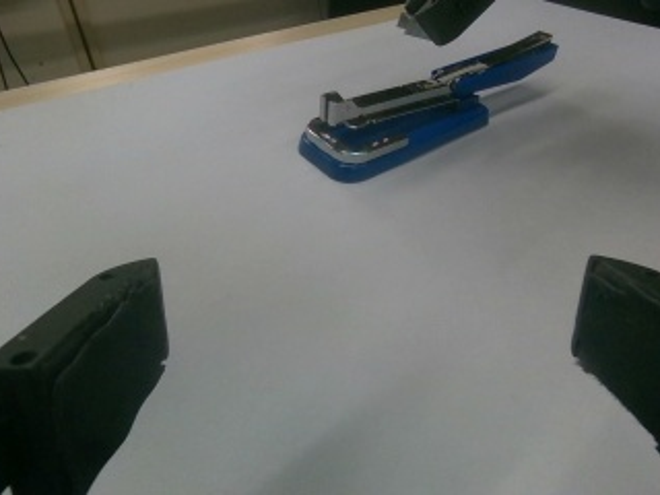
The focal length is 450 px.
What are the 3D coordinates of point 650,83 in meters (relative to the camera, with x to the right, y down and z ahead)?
(0.269, -0.137, 0.376)

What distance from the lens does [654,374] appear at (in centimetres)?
7.0

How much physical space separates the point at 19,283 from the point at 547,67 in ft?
1.406

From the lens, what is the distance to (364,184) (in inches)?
10.26

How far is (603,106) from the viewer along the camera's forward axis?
0.344 metres

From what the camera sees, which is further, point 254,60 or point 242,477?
point 254,60

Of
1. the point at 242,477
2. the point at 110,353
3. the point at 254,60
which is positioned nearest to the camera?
the point at 110,353

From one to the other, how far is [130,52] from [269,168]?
1345mm

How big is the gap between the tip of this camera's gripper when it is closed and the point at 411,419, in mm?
71

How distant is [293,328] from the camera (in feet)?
0.604

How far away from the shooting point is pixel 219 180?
26.2 centimetres

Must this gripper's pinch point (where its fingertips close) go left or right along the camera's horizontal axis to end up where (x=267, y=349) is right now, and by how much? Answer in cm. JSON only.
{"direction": "left", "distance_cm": 3.3}

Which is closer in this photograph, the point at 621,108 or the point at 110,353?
the point at 110,353

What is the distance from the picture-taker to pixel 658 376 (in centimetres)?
6.9

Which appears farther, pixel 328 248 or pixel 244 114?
pixel 244 114

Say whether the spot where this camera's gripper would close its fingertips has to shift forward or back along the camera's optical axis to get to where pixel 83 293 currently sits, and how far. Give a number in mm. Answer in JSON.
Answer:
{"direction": "back", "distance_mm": 35}

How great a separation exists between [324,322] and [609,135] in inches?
10.05

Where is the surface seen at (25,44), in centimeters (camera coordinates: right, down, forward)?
(-80.3, -53.6, 116.2)

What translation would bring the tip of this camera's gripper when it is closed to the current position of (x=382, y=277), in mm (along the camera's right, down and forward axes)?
(16, 6, 93)

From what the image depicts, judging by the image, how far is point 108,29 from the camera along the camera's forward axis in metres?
1.284

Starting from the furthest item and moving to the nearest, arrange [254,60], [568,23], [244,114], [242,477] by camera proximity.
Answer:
[568,23], [254,60], [244,114], [242,477]

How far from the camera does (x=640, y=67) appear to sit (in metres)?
0.403

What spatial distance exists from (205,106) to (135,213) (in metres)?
0.128

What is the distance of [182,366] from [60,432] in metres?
0.111

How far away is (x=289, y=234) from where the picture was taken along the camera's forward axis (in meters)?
0.227

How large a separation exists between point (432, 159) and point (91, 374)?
0.247 metres

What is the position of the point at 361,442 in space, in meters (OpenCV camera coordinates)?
(0.011, 0.065, 0.150)
